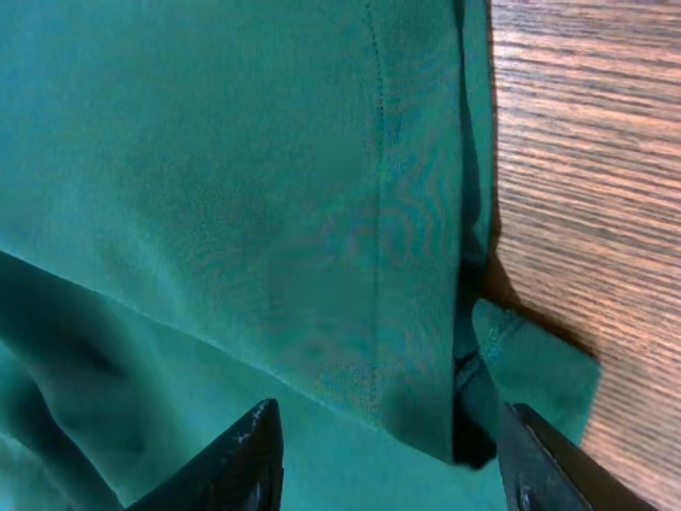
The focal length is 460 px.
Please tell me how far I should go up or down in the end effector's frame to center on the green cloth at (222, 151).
The gripper-frame vertical offset from the gripper line to the green cloth comes out to 44 mm up.
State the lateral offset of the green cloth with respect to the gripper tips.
With respect to the gripper tips, the lateral displacement of the green cloth is 51 mm left.
